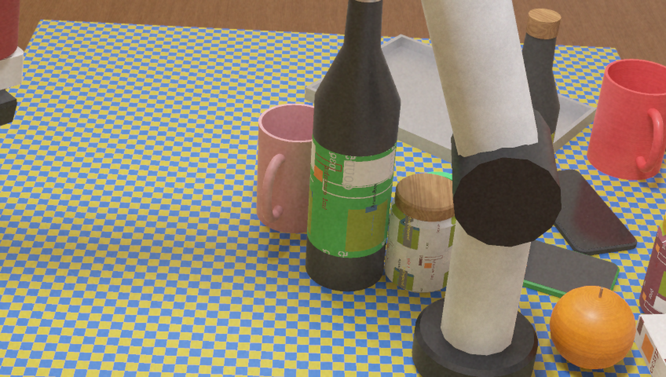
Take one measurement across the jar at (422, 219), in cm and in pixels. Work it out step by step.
Actual span ≈ 11.1 cm
Edges: (415, 291), (427, 173)
Apparent span = √((427 − 415)² + (291 − 173)²) = 119 px
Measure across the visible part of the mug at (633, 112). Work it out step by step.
Actual span ≈ 13.5 cm
Edges: (620, 177), (645, 61)
Apparent span = √((645 − 620)² + (177 − 61)²) = 119 px
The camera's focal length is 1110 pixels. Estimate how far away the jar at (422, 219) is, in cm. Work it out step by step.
Depth = focal length × actual span ÷ apparent span = 1110 × 11.1 ÷ 119 = 103.5 cm
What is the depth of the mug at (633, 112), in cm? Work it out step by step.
Depth = focal length × actual span ÷ apparent span = 1110 × 13.5 ÷ 119 = 125.9 cm
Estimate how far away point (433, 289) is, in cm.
104.1
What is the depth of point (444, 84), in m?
0.811
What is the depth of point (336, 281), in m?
1.038
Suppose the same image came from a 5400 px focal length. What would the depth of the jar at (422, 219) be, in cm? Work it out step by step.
Depth = focal length × actual span ÷ apparent span = 5400 × 11.1 ÷ 119 = 503.7 cm
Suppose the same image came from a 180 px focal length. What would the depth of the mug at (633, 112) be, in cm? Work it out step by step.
Depth = focal length × actual span ÷ apparent span = 180 × 13.5 ÷ 119 = 20.4 cm
